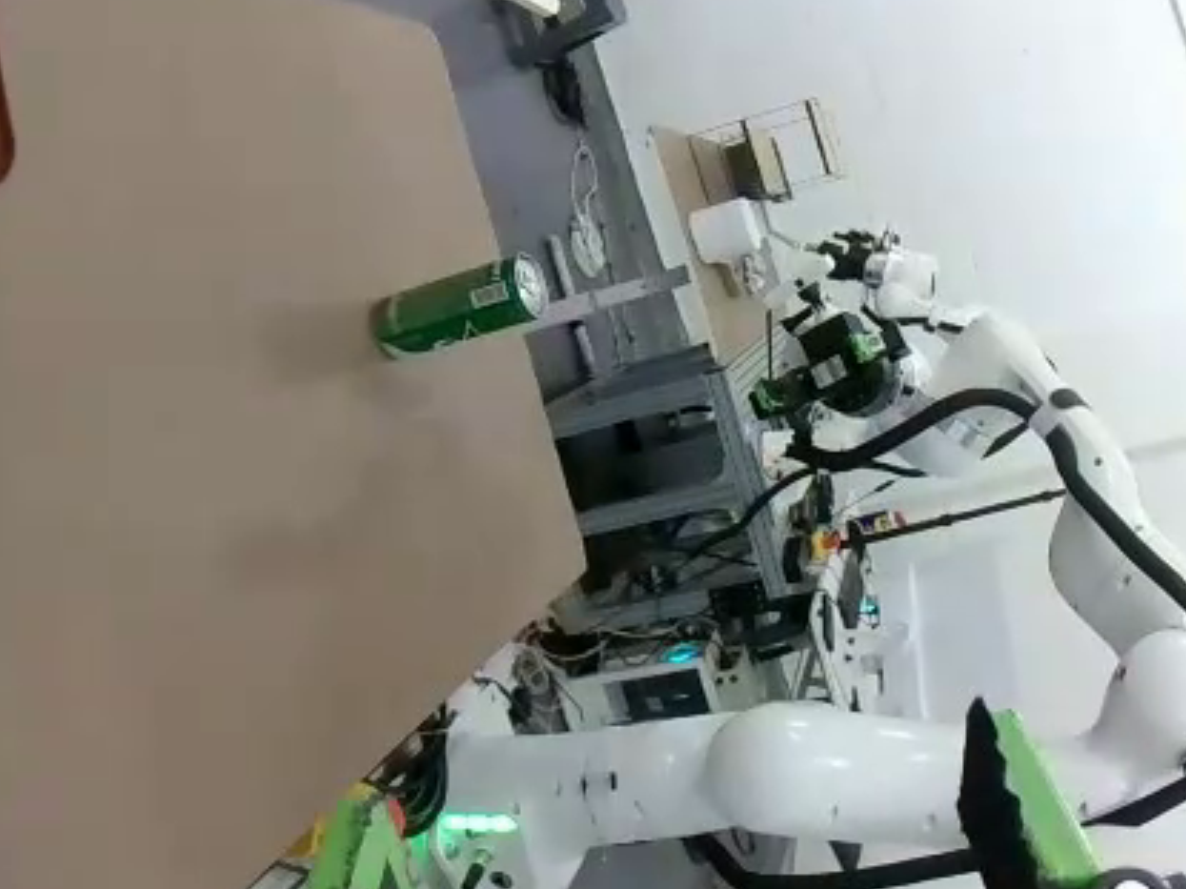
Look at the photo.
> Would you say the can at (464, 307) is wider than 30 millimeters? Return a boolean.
True
